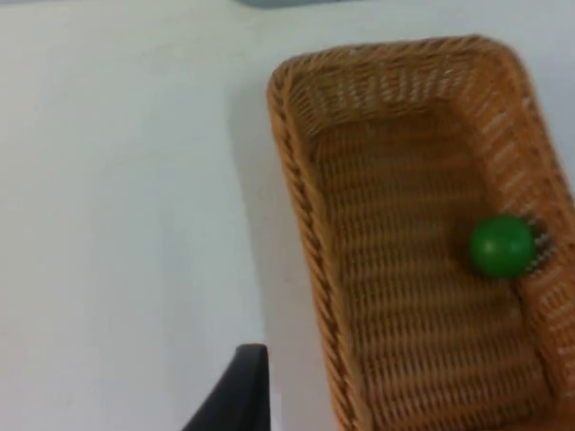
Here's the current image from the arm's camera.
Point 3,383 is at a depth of 357 millimetres.
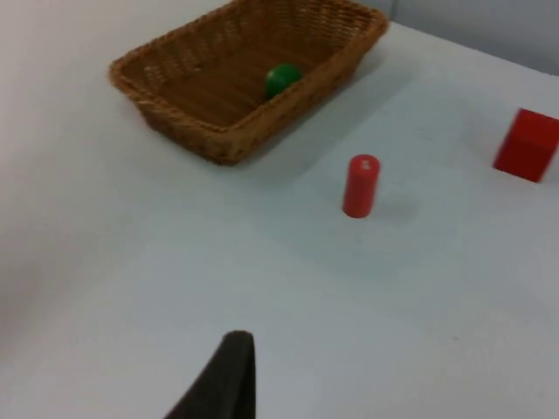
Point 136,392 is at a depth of 403 millimetres.
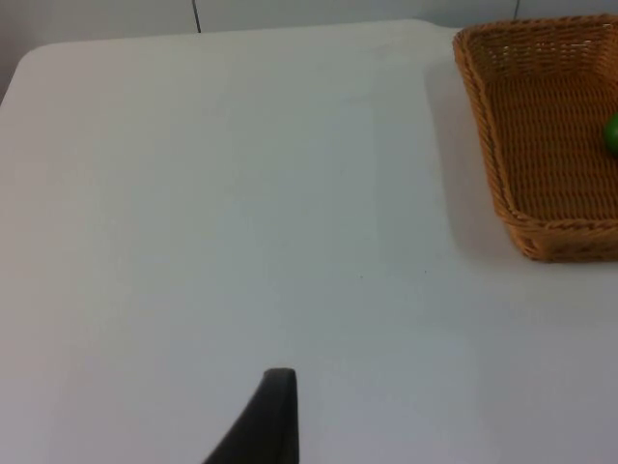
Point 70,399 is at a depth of 434 millimetres.
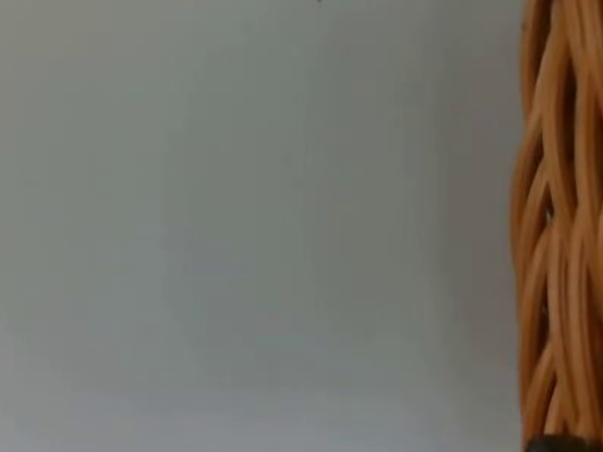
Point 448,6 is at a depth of 307 millimetres.
